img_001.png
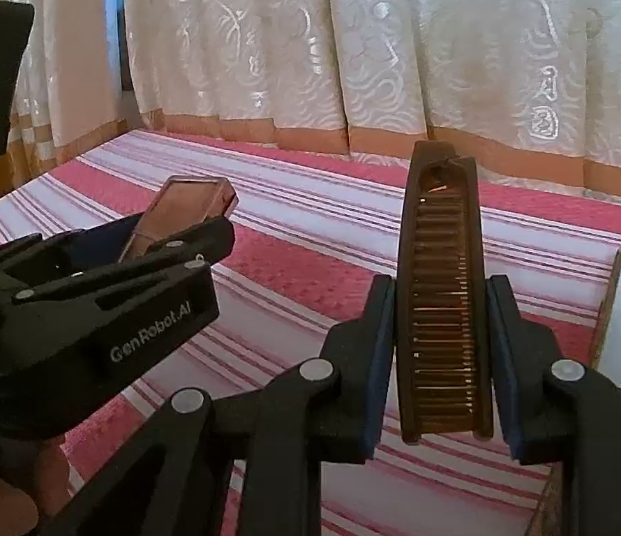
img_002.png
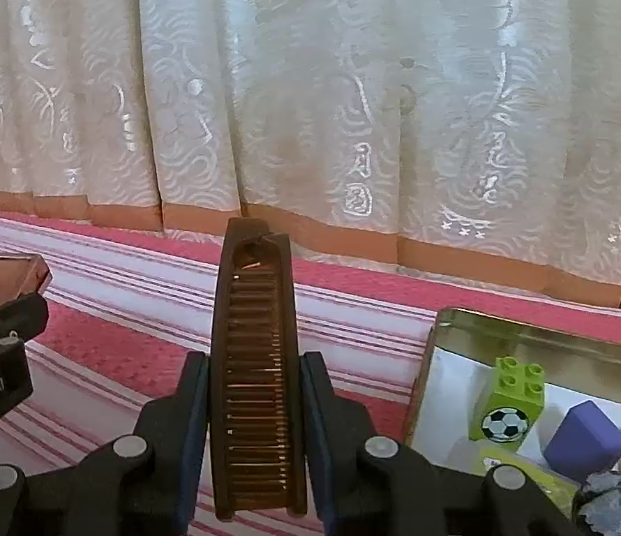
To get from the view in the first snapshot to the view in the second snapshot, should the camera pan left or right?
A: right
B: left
A
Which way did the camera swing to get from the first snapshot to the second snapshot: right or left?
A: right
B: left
A
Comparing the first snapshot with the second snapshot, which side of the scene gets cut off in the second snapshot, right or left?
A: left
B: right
A
